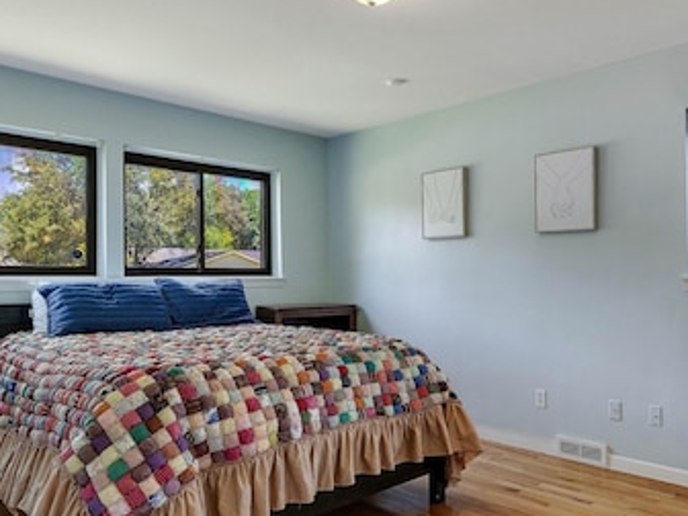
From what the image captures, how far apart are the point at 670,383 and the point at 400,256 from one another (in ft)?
7.23

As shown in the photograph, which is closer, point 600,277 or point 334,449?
point 334,449

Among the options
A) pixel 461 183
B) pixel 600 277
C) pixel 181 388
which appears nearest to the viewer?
pixel 181 388

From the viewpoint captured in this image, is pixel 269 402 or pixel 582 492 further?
pixel 582 492

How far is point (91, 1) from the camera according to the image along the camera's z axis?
9.30 ft

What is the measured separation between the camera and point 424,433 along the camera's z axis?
109 inches

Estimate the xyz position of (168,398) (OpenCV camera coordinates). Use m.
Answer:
(-0.56, 0.47, 2.08)

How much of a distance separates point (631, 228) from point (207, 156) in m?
2.98

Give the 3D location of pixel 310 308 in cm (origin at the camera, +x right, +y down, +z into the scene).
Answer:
(-23, 39, 467)

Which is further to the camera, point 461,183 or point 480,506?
point 461,183

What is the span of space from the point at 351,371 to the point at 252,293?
2.31 meters

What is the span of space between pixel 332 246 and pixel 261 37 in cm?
234

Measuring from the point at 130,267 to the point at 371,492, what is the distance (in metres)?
2.43

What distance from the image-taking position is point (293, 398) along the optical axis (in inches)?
94.1

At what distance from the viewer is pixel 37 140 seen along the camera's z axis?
398 centimetres

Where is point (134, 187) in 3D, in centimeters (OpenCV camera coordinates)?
(-138, -47, 437)

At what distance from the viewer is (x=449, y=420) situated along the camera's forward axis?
2823 millimetres

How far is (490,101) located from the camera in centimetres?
398

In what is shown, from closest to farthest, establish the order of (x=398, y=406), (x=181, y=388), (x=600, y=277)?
(x=181, y=388), (x=398, y=406), (x=600, y=277)

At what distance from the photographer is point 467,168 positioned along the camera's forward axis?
13.5ft

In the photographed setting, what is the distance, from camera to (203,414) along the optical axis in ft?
7.00

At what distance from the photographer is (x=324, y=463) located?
243 cm

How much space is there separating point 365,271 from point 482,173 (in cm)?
137
